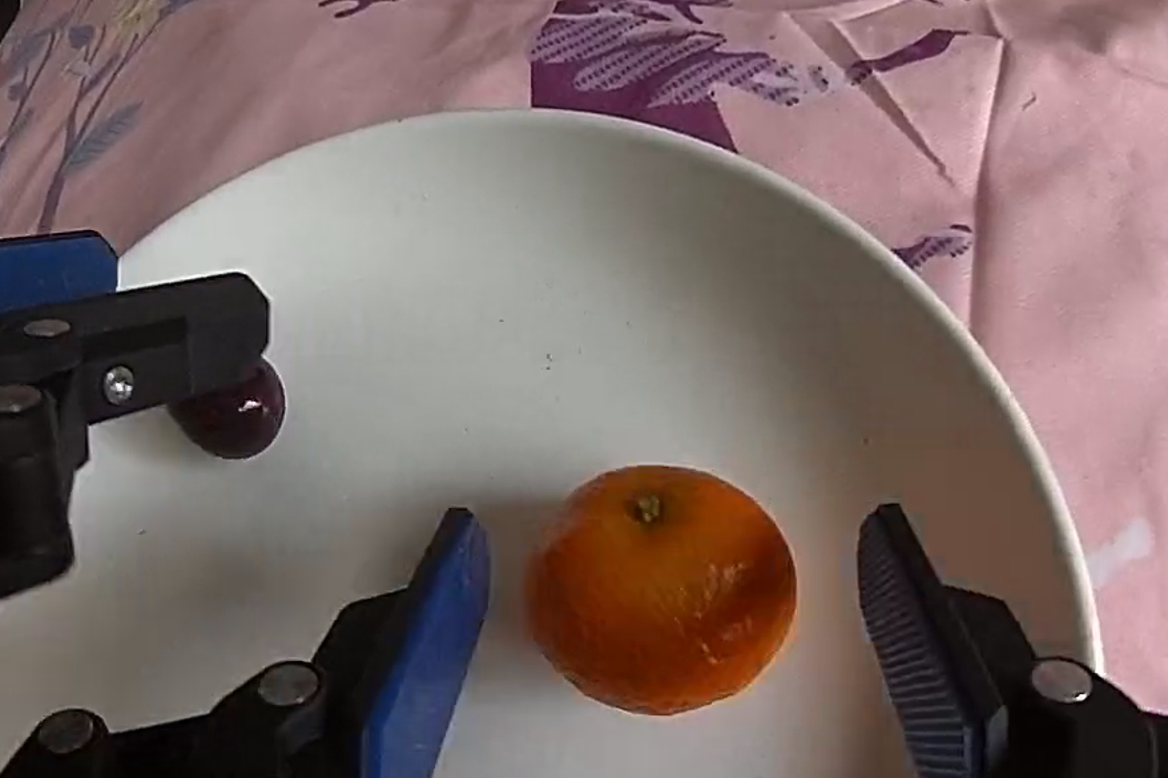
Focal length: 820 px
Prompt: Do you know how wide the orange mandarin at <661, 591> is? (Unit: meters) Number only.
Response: 0.043

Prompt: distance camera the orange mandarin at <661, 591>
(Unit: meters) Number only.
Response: 0.121

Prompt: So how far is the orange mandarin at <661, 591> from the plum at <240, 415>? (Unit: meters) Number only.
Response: 0.104

